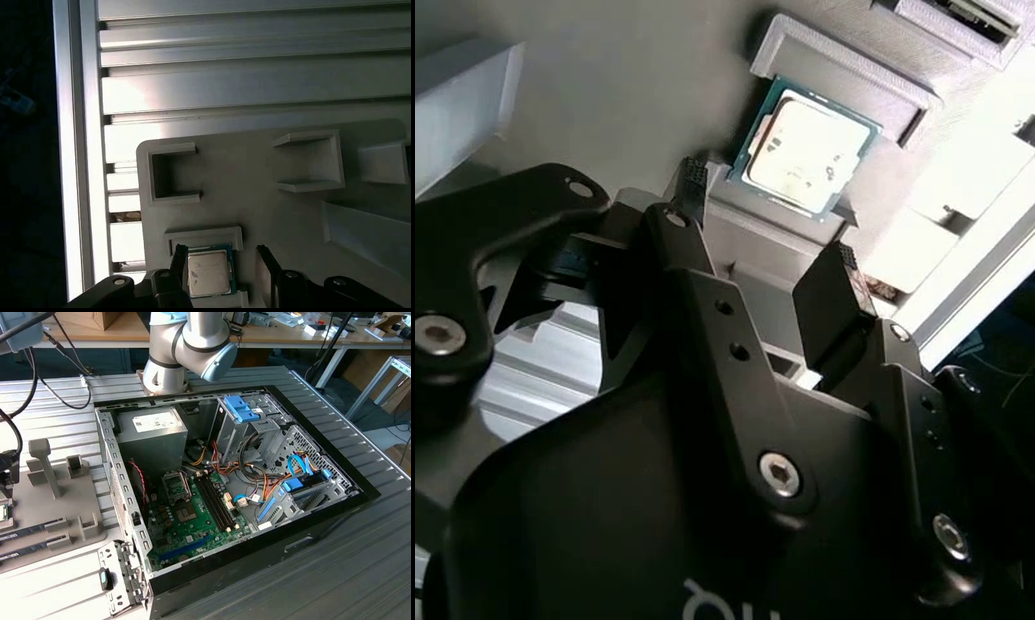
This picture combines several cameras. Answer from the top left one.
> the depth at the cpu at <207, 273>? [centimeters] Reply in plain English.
About 18.4 cm.
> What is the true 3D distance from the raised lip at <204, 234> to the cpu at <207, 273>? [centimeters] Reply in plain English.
roughly 2.8 cm
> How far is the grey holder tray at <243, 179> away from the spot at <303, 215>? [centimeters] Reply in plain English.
Roughly 5.5 cm.
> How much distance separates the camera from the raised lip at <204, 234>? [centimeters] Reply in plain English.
Around 18.8 cm.
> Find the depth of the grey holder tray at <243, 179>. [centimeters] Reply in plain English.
The camera is 20.0 cm from the grey holder tray at <243, 179>.
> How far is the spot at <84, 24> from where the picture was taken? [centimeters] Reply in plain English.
Maybe 21.2 cm.
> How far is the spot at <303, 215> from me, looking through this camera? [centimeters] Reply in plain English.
Estimated at 20.0 cm.
